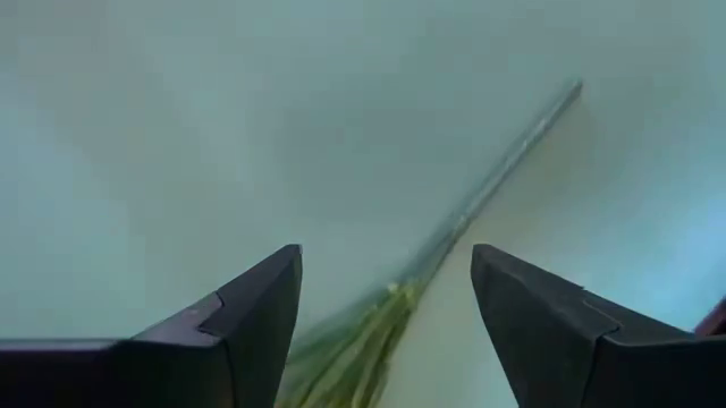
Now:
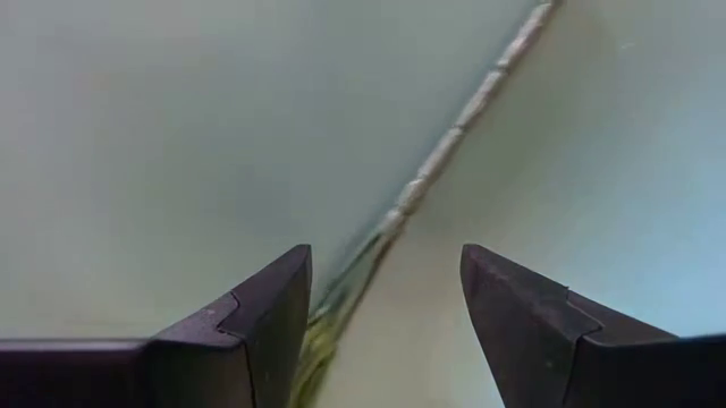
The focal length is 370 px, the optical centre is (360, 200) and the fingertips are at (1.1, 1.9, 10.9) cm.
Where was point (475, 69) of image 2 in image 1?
[513, 136]
